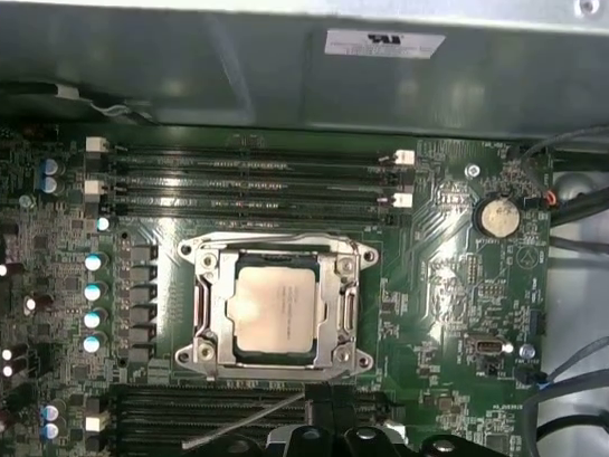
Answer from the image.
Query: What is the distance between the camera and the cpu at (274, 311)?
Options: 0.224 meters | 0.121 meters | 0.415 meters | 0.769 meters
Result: 0.224 meters
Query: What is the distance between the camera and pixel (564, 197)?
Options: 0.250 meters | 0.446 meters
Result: 0.250 meters
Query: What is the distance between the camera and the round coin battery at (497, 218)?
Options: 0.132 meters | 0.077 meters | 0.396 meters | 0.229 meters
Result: 0.229 meters
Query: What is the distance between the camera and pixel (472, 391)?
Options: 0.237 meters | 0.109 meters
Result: 0.237 meters
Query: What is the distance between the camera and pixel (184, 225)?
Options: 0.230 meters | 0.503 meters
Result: 0.230 meters
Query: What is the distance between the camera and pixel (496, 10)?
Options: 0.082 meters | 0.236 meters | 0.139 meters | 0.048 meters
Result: 0.082 meters
